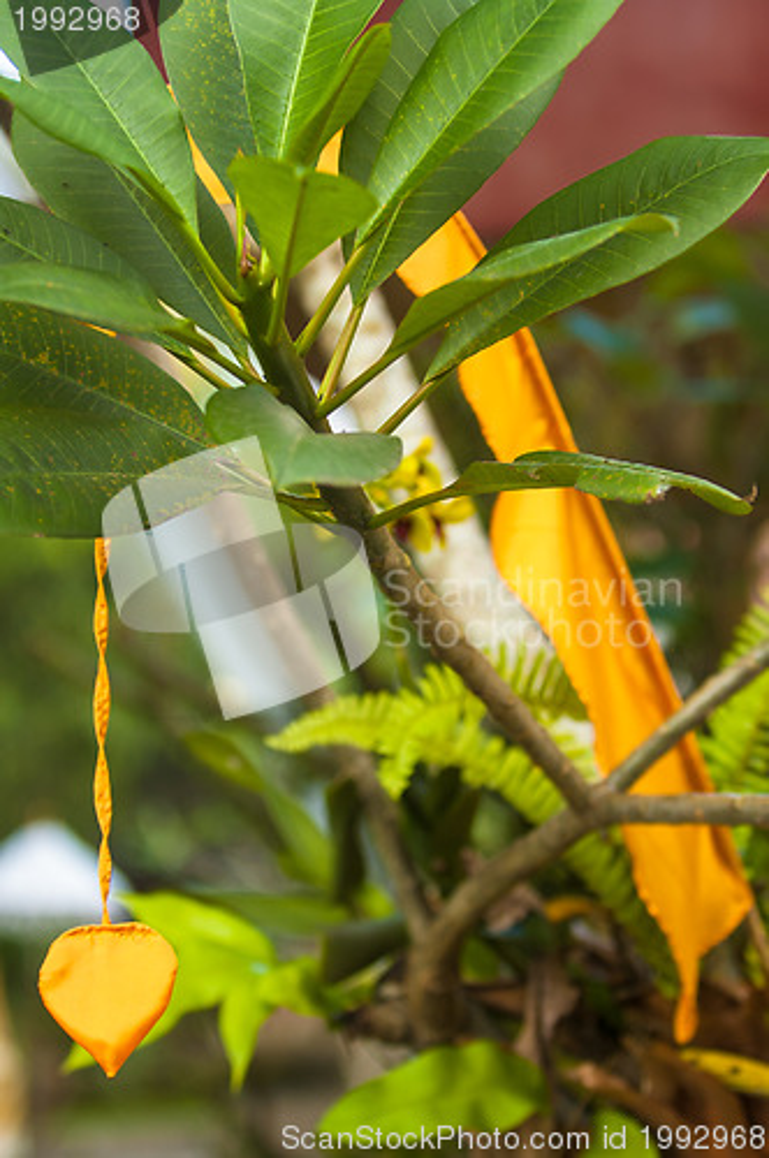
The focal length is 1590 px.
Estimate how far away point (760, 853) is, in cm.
141.1
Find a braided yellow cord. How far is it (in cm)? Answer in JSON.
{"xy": [103, 721], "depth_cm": 95.4}
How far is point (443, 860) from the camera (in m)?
1.423
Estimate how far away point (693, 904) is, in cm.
126.0
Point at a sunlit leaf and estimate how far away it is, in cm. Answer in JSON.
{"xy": [445, 1091], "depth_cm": 127.9}
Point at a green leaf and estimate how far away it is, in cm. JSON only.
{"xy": [582, 478], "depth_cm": 90.1}
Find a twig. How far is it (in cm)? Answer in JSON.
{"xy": [457, 647], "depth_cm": 101.4}
